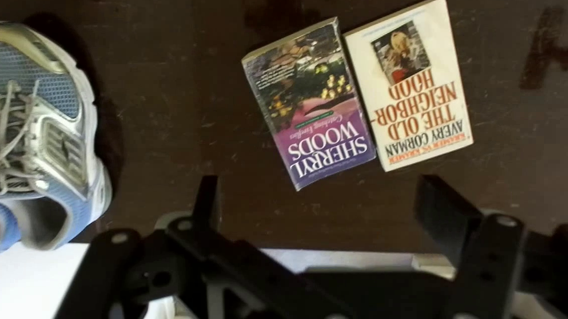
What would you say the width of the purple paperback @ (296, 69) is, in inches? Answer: I'd put it at 4.2 in.
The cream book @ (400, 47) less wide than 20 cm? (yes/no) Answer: Yes
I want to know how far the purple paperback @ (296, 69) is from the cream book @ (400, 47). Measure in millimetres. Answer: My estimate is 121 mm.
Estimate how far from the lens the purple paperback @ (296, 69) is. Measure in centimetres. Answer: Looks like 40.4 cm.
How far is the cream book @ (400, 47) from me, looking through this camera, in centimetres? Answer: Around 41.2 cm.
